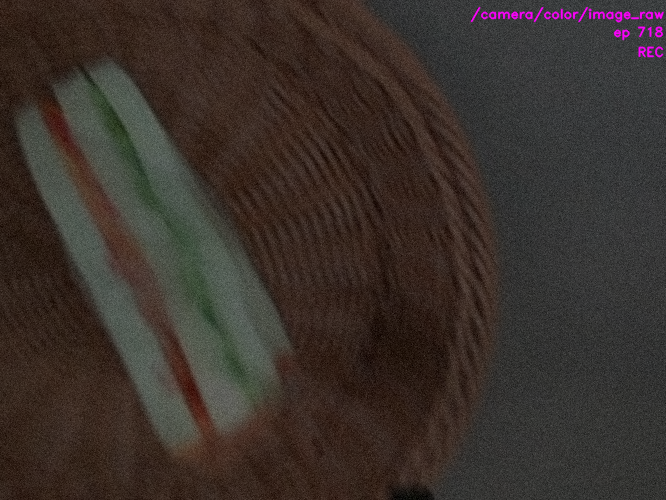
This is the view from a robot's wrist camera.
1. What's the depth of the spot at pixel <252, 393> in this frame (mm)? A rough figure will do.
280 mm
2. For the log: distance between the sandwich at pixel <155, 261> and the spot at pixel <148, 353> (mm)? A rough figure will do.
32 mm
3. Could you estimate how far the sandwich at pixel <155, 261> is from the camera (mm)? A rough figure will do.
297 mm
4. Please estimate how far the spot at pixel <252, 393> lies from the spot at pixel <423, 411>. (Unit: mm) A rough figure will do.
112 mm
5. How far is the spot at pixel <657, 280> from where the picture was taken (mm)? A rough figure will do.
419 mm
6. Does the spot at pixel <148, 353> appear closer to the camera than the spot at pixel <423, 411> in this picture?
yes
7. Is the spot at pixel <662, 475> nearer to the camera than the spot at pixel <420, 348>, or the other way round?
the spot at pixel <420, 348>
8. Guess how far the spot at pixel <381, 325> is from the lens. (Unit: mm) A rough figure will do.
403 mm
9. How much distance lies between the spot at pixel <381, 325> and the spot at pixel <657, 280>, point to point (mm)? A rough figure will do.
125 mm
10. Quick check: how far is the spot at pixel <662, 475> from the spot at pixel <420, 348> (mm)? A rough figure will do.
157 mm
